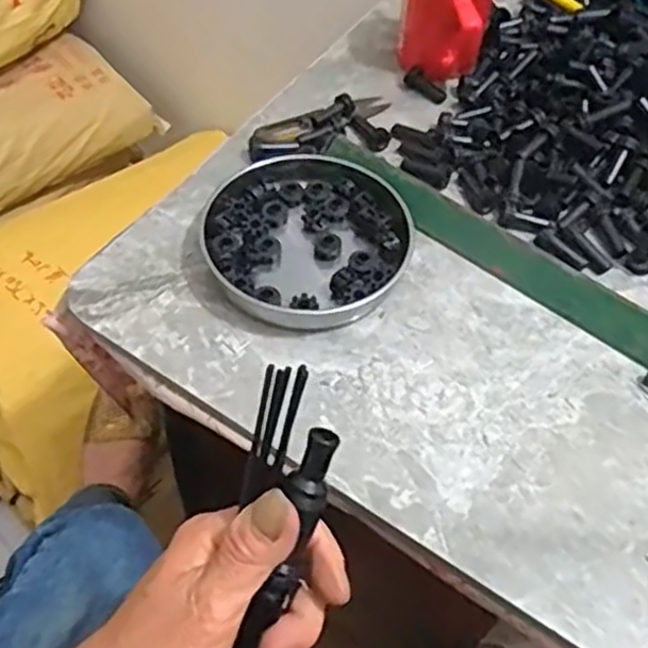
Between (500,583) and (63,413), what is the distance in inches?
28.91

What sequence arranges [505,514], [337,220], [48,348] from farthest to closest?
[48,348] → [337,220] → [505,514]

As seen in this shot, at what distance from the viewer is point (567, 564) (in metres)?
0.413

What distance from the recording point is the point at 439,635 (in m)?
1.062

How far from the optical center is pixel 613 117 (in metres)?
0.577

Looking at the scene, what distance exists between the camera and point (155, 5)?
1.790 metres

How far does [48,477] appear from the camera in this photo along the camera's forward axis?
101.2cm

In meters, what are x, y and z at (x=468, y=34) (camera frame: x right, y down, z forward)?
(0.111, -0.224, 0.570)

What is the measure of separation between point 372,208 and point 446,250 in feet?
0.195

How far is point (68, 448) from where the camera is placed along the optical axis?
100.4 centimetres

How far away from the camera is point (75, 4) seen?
1242 mm

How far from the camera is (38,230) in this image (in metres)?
1.114

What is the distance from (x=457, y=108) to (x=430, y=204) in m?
0.129

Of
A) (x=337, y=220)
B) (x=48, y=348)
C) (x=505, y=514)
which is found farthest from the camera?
(x=48, y=348)

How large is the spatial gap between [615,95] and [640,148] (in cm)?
5.6

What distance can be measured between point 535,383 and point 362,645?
0.736 metres

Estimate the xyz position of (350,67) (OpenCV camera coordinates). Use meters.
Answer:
(0.023, -0.233, 0.664)

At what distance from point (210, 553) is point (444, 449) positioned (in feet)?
0.563

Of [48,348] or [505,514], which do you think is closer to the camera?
[505,514]

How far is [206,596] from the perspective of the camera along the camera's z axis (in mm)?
306

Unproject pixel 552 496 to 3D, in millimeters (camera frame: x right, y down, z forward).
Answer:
(124, 93, 432)
